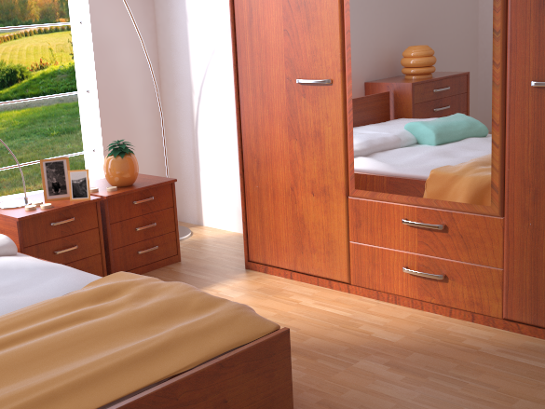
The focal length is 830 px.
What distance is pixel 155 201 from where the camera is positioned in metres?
3.99

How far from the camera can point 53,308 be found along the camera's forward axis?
2535mm

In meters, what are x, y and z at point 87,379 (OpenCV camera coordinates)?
(-0.47, 0.45, 2.06)

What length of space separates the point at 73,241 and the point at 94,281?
0.90 metres

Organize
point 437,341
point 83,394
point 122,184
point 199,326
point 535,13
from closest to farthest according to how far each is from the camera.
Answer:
point 83,394, point 199,326, point 535,13, point 437,341, point 122,184

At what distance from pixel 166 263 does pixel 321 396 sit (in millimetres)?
1620

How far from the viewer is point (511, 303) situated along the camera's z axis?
3089 mm

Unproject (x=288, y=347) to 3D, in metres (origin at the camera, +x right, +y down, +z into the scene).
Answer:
(0.05, 0.42, 2.44)

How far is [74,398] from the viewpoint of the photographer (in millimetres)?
1996

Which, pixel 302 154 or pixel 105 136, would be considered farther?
pixel 105 136

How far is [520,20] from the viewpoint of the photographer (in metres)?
2.85

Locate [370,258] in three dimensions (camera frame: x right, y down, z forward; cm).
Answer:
(40, 22, 349)

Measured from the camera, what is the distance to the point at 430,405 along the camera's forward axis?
2.57m

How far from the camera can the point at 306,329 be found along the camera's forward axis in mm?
3209

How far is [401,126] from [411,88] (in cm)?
15

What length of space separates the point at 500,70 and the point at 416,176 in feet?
1.71

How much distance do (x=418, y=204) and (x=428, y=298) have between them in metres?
0.38

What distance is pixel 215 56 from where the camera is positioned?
176 inches

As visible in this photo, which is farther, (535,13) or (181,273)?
(181,273)

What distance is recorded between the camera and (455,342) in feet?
9.96

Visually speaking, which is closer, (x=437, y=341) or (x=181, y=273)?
(x=437, y=341)

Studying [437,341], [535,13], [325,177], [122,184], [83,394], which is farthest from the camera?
[122,184]

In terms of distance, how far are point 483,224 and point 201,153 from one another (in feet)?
6.64
